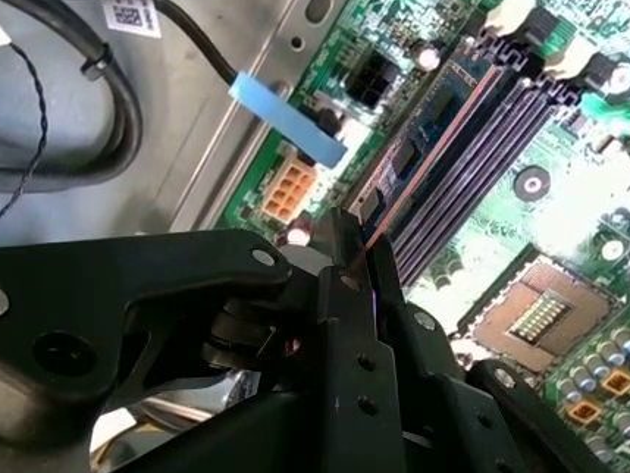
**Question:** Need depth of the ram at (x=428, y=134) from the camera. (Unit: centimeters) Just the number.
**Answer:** 16.4

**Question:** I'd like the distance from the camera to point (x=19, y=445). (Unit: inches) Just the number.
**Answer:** 2.5

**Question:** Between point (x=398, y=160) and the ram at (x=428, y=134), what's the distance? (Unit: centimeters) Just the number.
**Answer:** 1.1

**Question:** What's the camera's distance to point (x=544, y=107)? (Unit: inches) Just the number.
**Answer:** 6.7

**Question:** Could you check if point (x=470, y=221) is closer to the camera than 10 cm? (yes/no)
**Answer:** No.

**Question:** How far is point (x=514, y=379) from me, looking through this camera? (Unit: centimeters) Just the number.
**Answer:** 11.4

